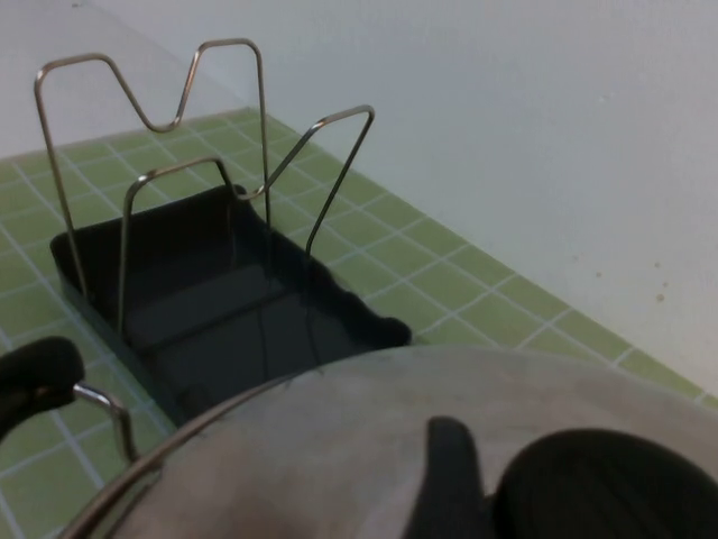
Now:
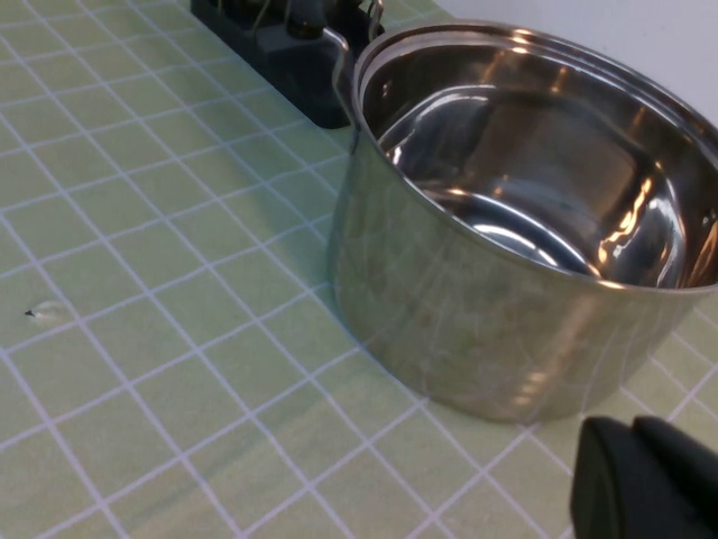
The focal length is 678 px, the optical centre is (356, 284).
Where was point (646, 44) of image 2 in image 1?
[702, 266]
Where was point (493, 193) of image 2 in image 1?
out of view
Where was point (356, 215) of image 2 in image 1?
out of view
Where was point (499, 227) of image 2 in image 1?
out of view
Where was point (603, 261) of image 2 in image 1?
out of view
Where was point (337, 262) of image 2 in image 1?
out of view
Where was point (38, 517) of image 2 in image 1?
out of view
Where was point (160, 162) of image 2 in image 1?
out of view
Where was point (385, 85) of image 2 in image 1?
out of view
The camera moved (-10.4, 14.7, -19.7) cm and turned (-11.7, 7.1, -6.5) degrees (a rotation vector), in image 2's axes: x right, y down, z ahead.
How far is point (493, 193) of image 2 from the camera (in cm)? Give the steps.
In image 1: out of view, so can't triangulate
Depth ≈ 50.1 cm
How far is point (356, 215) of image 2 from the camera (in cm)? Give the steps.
In image 1: out of view, so can't triangulate
Depth ≈ 36.0 cm
